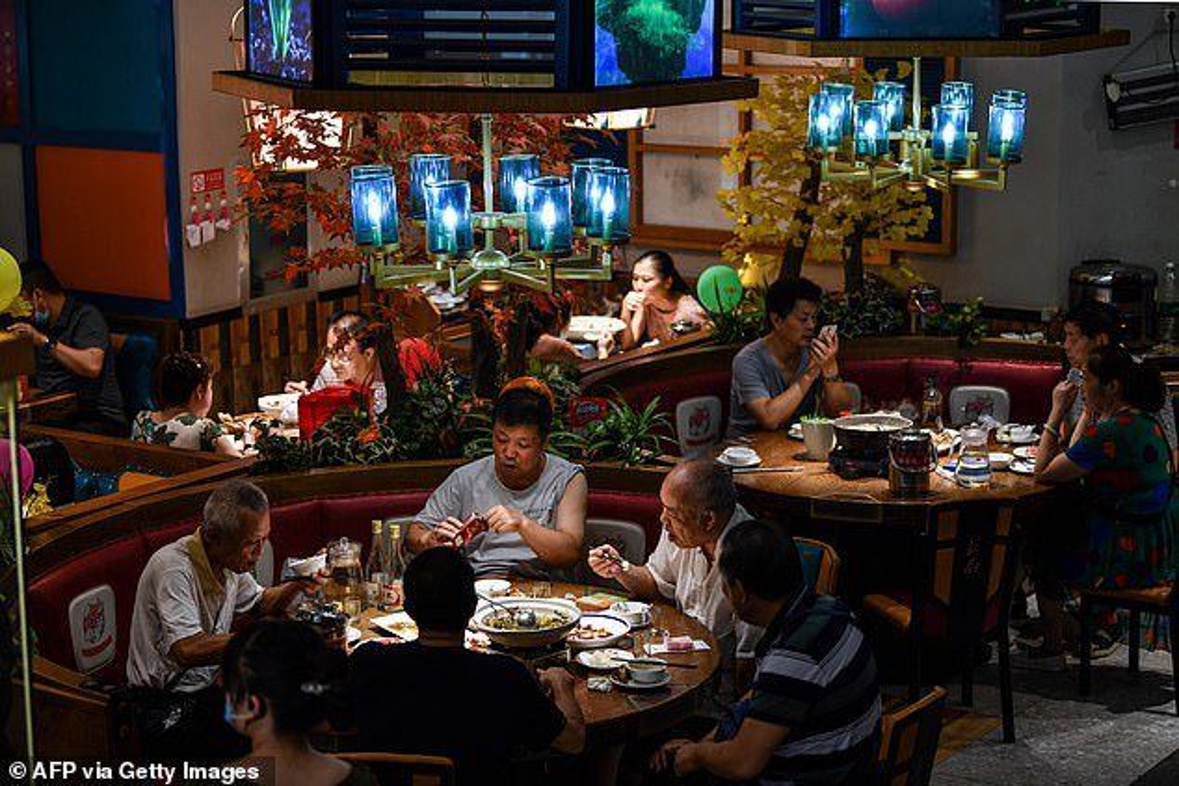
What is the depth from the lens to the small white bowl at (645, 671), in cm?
491.8
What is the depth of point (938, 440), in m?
7.61
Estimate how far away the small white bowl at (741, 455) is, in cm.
729.7
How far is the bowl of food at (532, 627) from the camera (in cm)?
519.5
